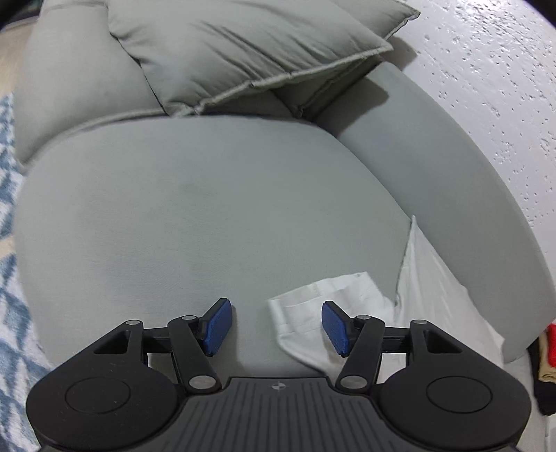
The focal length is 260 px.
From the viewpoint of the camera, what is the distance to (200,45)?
28.4cm

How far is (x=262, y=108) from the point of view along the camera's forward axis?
43.4 centimetres

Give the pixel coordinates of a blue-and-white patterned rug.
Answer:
(10, 209)

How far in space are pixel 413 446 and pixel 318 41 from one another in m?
0.511

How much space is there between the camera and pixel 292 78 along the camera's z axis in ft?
1.247

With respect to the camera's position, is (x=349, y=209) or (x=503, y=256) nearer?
(x=349, y=209)

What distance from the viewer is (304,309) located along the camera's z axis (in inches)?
7.77

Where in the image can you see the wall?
(485, 86)

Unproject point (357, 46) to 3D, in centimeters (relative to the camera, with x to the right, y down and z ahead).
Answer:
(14.5, -37.7, 36.6)

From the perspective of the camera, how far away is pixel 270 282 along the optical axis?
7.97 inches

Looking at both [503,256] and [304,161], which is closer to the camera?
[304,161]

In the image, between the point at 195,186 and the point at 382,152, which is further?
the point at 382,152

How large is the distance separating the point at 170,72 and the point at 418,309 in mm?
484

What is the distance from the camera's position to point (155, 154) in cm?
21.7

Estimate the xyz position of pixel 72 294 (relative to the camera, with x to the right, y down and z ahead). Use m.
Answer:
(-0.124, 0.030, 0.113)

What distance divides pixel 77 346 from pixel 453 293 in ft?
1.792

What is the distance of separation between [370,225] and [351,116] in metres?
0.324

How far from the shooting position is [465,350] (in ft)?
0.208

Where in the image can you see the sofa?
[208, 215]

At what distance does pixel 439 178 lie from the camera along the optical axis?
0.483 metres
